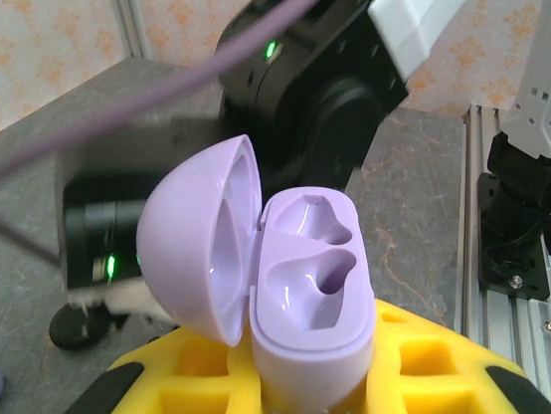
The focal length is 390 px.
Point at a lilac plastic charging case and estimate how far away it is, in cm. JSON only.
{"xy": [187, 230], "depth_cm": 5.5}
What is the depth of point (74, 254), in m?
0.144
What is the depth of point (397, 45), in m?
0.164
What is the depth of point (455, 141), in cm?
63.3
